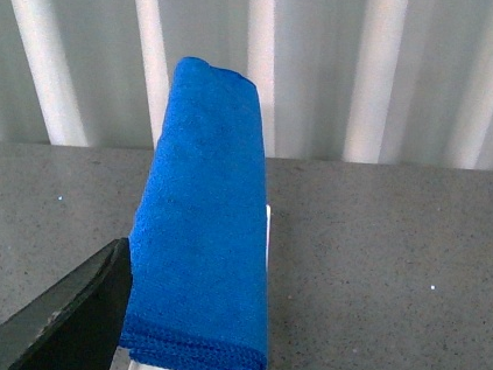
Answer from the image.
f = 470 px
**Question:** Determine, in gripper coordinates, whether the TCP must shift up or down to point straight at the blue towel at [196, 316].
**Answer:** Down.

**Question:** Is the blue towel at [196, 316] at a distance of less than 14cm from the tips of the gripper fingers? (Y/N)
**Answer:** N.

